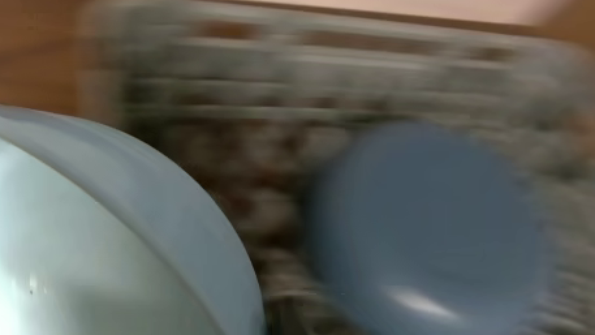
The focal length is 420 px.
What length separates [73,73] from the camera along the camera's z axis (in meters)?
0.37

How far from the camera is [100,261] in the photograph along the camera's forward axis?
12.6 centimetres

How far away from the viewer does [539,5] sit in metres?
0.60

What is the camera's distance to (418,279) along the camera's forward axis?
280 millimetres

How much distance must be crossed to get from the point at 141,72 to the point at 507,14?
1.613 ft

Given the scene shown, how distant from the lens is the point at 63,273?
127 mm

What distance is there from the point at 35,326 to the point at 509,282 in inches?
11.21

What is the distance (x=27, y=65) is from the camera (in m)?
0.36

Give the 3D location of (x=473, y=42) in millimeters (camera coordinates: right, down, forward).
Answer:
(175, -125, 446)

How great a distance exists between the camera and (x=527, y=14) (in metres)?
0.61

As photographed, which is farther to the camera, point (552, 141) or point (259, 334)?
point (552, 141)

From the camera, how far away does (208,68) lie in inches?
14.35

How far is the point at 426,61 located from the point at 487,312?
24.2 centimetres

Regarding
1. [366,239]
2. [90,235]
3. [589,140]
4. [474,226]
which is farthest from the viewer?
[589,140]

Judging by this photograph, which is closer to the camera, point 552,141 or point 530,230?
point 530,230

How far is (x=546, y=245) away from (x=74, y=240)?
0.32m

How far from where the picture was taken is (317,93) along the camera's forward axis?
1.312ft

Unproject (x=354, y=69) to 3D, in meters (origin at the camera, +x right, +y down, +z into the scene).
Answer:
(0.052, -0.090, 0.404)

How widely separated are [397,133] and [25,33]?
346 mm

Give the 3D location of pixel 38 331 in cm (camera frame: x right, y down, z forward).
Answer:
(-8.3, 5.3, 12.5)

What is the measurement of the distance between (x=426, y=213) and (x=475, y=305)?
0.07m

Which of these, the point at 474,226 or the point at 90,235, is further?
the point at 474,226

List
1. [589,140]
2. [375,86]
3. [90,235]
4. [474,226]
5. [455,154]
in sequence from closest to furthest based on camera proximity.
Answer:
1. [90,235]
2. [474,226]
3. [455,154]
4. [375,86]
5. [589,140]
